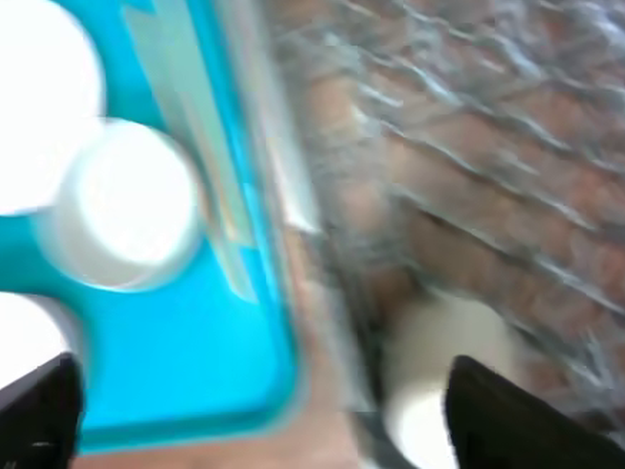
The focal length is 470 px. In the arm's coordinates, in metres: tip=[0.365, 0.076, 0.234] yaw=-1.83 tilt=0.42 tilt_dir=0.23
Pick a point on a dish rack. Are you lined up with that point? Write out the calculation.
Dish rack: at (552, 125)
Going straight down, the gripper lands at: (332, 241)
Offset right in the picture ≈ 0.133 m
Offset up in the picture ≈ 0.077 m
Picture right, in the arm's axes = (cos(yaw), sin(yaw)) = (cos(-1.83), sin(-1.83)) = (-0.256, -0.967)
Picture up, in the arm's axes = (-sin(yaw), cos(yaw)) = (0.967, -0.256)
Move = offset right × picture right + offset up × picture up = 0.133 × (-0.256, -0.967) + 0.077 × (0.967, -0.256) = (0.040, -0.148) m
Target = tip + move = (0.365, 0.076) + (0.040, -0.148) = (0.405, -0.072) m
Distance to move = √(0.040² + (-0.148)²) = 0.153 m
Lined up (within 0.02 m)? 0.153 ≥ 0.02, so no
